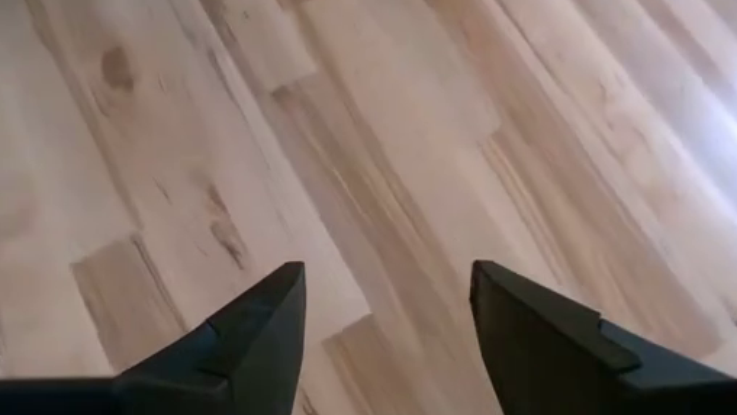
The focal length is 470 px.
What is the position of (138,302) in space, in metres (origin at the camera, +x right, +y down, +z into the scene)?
(-0.122, 0.050, 0.245)

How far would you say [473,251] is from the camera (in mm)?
270

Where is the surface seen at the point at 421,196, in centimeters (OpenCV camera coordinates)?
(3.1, -0.6, 27.6)

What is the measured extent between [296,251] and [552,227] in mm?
149

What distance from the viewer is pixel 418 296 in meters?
0.260

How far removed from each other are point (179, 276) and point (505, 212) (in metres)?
0.187

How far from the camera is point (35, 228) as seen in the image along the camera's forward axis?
25.0cm

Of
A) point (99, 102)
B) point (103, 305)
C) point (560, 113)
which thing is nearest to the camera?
point (103, 305)

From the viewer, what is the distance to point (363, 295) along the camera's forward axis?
257 millimetres

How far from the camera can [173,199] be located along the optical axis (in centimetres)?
26.1

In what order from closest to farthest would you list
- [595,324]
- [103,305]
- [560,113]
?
1. [595,324]
2. [103,305]
3. [560,113]

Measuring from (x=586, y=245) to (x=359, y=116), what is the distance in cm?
15.4

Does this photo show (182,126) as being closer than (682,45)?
Yes

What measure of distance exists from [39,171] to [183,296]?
11.2cm

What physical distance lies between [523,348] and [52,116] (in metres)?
0.293

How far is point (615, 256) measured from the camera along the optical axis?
0.908ft

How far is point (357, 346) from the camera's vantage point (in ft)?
0.821

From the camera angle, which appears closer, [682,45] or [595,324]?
[595,324]

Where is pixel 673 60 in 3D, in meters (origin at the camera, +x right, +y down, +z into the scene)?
(0.204, -0.099, 0.317)

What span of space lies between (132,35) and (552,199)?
10.91 inches

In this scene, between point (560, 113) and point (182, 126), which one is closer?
point (182, 126)

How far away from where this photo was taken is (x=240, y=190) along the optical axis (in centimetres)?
26.7

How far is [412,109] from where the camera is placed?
291 millimetres
